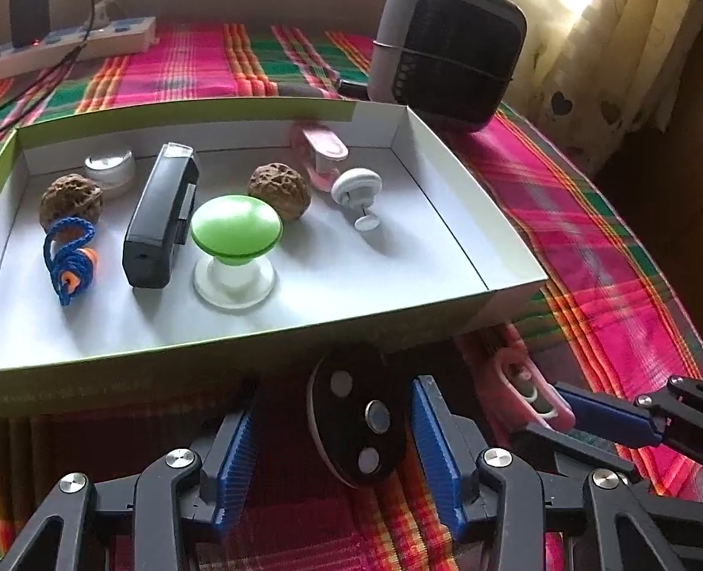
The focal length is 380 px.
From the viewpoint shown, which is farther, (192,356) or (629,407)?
(629,407)

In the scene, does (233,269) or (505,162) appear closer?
(233,269)

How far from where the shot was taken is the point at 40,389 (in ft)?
0.267

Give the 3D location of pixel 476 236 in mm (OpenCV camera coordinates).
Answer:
(67, -26, 192)

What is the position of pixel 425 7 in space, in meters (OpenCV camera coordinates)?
(0.055, -0.199, 0.213)

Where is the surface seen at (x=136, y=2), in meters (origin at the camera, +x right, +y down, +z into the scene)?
(-0.287, -0.389, 0.340)

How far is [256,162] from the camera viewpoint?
0.204 metres

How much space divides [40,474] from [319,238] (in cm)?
15.7

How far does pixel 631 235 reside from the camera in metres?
0.310

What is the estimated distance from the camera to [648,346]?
0.208 metres

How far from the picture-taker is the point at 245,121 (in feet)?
0.634

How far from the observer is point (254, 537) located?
0.314 feet

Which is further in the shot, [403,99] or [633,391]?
[403,99]

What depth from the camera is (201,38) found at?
1.120 ft

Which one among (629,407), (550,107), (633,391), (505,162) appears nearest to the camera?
(629,407)

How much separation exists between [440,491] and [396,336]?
6.6cm

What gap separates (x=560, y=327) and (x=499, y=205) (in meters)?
0.102

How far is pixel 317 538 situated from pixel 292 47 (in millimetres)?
447

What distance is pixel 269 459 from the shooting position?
11.3 cm

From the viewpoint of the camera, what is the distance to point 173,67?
274 mm

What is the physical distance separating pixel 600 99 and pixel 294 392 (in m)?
0.835

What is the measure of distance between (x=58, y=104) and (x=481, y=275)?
0.330 metres

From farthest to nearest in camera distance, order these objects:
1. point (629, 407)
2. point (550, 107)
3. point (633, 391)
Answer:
1. point (550, 107)
2. point (633, 391)
3. point (629, 407)
